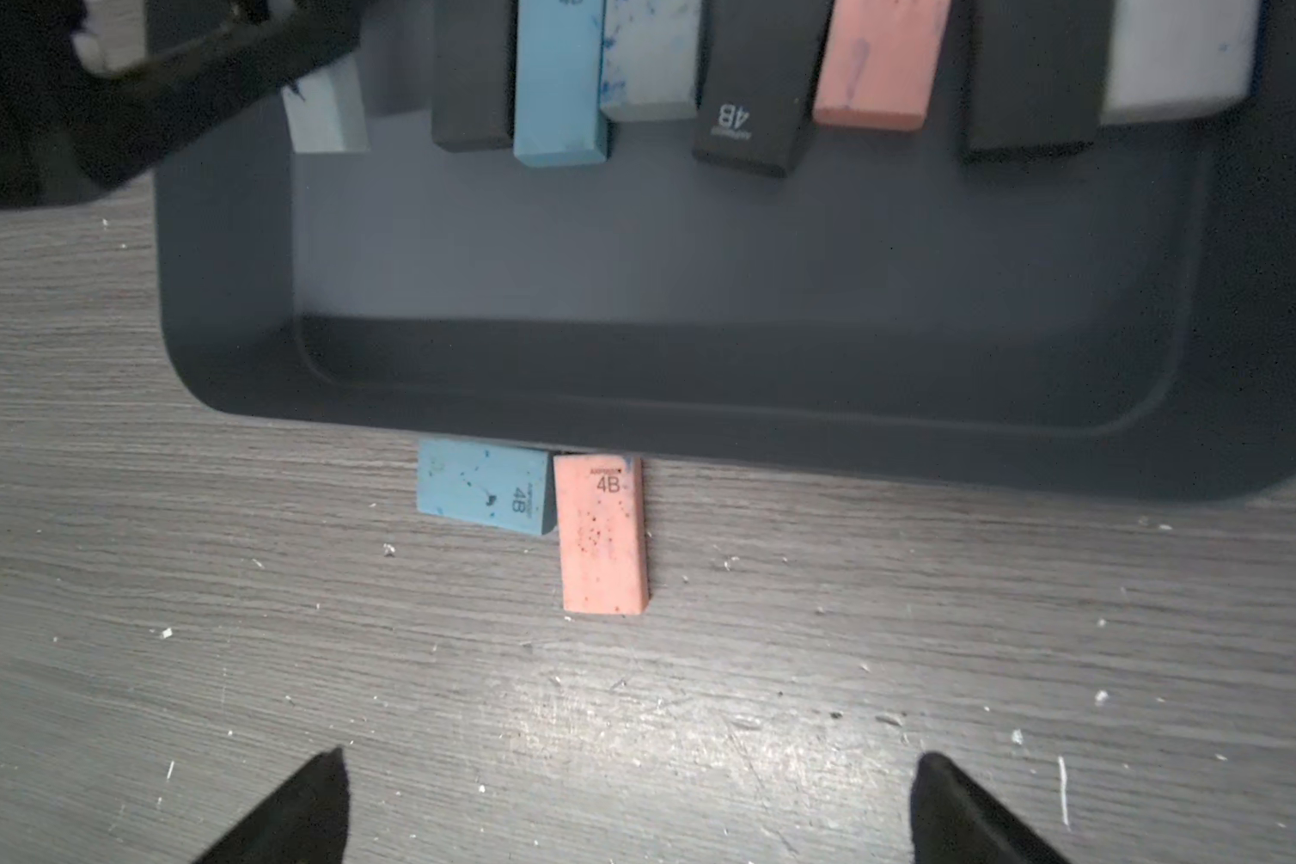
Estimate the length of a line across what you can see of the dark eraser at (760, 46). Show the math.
True size ≈ 2.7 cm
Endpoints: (712, 36), (818, 60)
Size in pixels = √((818 - 712)² + (60 - 36)²) = 109 px
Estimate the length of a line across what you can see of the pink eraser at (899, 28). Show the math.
True size ≈ 2.5 cm
Endpoints: (832, 15), (942, 37)
Size in pixels = √((942 - 832)² + (37 - 15)²) = 112 px
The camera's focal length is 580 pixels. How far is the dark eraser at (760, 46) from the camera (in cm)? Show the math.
Distance = focal length · true size / size in pixels = 580 · 2.7 / 109 = 14.4 cm
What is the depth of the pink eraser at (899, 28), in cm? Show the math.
Distance = focal length · true size / size in pixels = 580 · 2.5 / 112 = 12.9 cm
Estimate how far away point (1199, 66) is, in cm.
11.6
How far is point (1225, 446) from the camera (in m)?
0.110
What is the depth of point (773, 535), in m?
0.161
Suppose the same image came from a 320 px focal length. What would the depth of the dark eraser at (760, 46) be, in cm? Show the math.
Distance = focal length · true size / size in pixels = 320 · 2.7 / 109 = 7.9 cm
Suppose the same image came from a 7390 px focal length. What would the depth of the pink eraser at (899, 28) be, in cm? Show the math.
Distance = focal length · true size / size in pixels = 7390 · 2.5 / 112 = 165.0 cm
